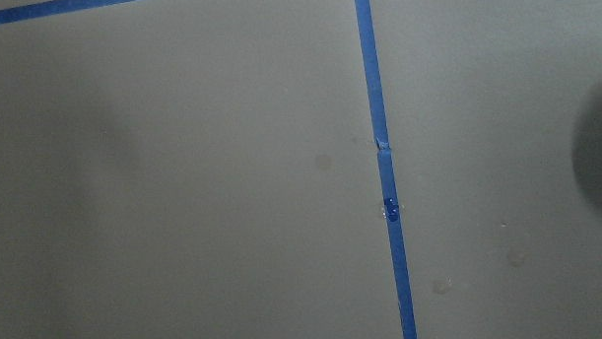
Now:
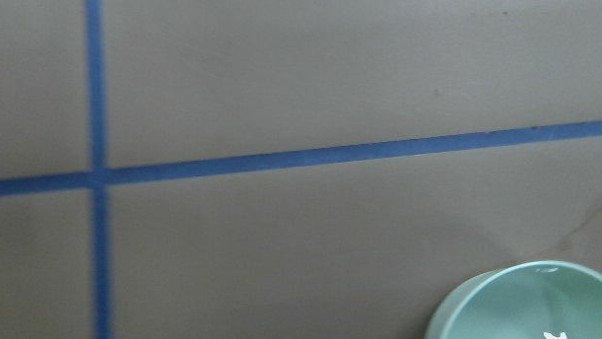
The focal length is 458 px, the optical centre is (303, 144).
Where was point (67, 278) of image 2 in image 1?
[339, 36]
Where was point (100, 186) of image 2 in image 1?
out of view
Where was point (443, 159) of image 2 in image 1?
out of view
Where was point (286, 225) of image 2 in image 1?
out of view
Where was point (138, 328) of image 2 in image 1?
[397, 73]
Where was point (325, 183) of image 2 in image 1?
out of view
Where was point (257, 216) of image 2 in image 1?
out of view
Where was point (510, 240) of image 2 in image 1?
out of view
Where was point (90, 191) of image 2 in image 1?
out of view
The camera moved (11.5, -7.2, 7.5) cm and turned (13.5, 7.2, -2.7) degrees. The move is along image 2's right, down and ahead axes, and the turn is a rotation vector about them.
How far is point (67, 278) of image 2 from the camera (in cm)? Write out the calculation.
Match in image 1: (339, 36)
Lens distortion: small
Corrected for the turn = (339, 36) rotated by (-13.5, -7.2, 2.7) degrees = (283, 146)
Shift in x = 283 - 67 = 216 px
Pixels from centre = 283 - 303 = -20 px
Depth = (focal length × move right - pixels from centre × move ahead) / shift = (458 × 11.5 - (-20) × 7.5) / 216 = (5267 - (-150)) / 216 = 5417 / 216 = 25.1 cm
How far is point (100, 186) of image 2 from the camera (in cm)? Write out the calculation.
Match in image 1: out of view, so can't triangulate
Depth ≈ 25.9 cm
